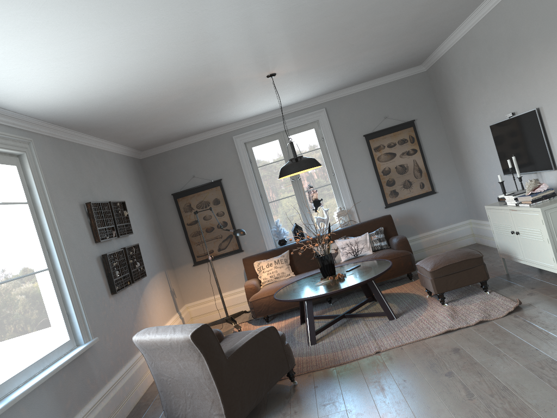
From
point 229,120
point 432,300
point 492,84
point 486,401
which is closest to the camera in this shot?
point 486,401

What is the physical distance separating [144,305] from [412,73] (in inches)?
195

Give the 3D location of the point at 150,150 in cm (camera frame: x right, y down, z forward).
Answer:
(-191, -83, 720)

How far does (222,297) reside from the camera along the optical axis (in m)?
6.19

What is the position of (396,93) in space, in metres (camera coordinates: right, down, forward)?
(1.75, -1.67, 7.15)

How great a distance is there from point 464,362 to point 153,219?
16.1ft

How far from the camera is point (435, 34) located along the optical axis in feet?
18.0

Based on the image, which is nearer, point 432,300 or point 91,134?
point 432,300

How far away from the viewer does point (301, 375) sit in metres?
4.00

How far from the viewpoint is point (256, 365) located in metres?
3.50

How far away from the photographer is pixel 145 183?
715 cm

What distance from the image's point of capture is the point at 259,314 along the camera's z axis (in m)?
5.95

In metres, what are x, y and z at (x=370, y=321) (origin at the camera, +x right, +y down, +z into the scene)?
(0.93, 1.17, 4.88)

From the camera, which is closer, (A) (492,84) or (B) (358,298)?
(A) (492,84)

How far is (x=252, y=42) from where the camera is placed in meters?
3.93

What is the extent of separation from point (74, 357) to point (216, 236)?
365 centimetres

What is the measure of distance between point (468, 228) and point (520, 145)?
7.73ft

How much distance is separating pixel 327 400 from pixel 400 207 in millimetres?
4285

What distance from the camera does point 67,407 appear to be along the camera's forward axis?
3.52 m

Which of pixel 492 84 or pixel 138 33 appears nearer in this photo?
pixel 138 33

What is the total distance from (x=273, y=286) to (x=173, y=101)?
2561mm

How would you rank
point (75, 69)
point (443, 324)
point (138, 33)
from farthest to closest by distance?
point (443, 324), point (75, 69), point (138, 33)

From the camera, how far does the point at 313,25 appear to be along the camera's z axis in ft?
13.0
